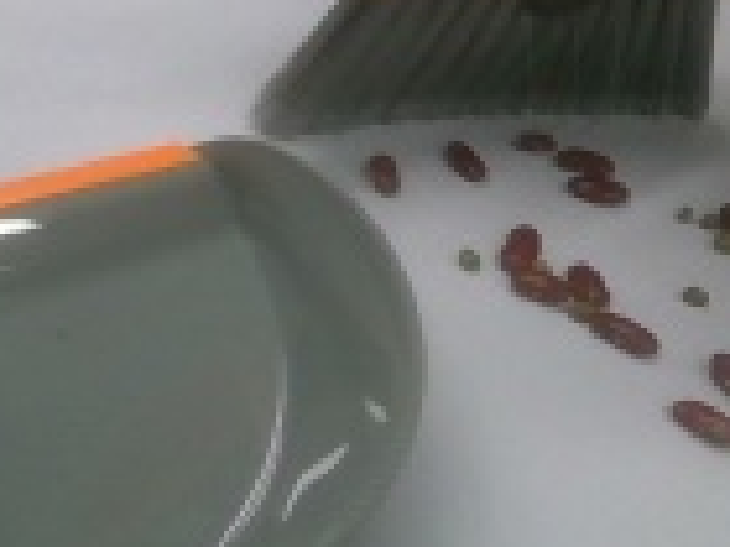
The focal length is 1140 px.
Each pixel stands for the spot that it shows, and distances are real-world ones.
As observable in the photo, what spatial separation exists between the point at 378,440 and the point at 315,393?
0.68 inches

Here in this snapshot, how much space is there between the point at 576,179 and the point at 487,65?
0.042m

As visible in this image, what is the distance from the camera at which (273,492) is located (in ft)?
0.703

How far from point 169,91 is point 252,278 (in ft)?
0.286

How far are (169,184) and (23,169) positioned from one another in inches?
1.51

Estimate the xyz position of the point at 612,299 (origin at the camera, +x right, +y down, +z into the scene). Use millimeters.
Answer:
(59, 6, 276)

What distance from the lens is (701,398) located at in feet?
0.826

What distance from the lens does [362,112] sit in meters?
0.320

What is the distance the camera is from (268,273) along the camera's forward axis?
0.857 feet

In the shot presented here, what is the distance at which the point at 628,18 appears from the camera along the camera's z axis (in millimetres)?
330

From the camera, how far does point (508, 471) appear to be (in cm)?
22.8

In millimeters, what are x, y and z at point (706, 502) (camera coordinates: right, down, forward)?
(67, 45, 229)

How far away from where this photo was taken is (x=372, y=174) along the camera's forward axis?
30.3cm

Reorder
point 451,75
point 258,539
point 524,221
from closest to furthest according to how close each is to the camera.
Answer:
point 258,539 < point 524,221 < point 451,75

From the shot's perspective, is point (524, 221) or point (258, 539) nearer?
point (258, 539)

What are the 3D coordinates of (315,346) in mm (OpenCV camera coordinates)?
(-11, 15, 247)

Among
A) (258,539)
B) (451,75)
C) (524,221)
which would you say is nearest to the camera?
(258,539)

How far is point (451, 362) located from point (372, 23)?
10.8 cm

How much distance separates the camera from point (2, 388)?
222 millimetres

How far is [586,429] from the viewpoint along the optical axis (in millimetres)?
240

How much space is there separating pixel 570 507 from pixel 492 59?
0.147 metres
